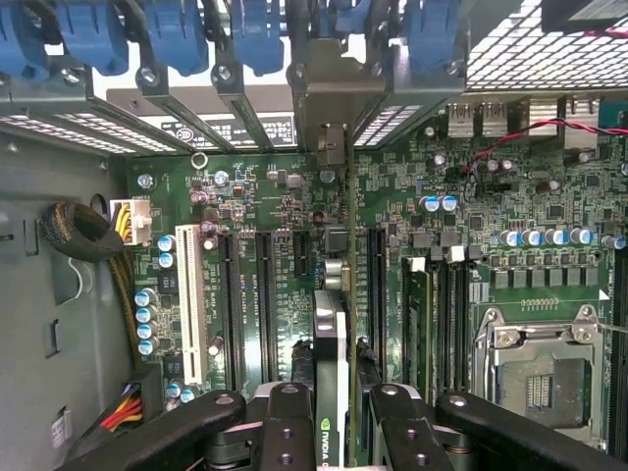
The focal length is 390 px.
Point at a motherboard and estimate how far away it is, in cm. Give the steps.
Pixel: (485, 267)
Edge pixels: (133, 251), (613, 293)
Size in the image = √((613 − 133)² + (293 − 251)²) = 482 px
Real size ≈ 27.6 cm
Distance from the camera = focal length × real size ÷ size in the image = 390 × 27.6 ÷ 482 = 22.3 cm
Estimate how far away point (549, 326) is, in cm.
22.0
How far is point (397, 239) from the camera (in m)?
0.216
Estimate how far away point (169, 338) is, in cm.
21.8
